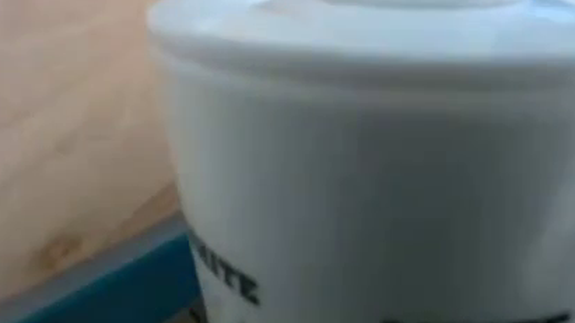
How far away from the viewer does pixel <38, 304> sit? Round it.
0.14 metres
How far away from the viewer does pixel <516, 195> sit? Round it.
0.04 metres
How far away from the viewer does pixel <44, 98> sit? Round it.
0.15 metres
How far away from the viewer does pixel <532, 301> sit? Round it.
0.05 metres
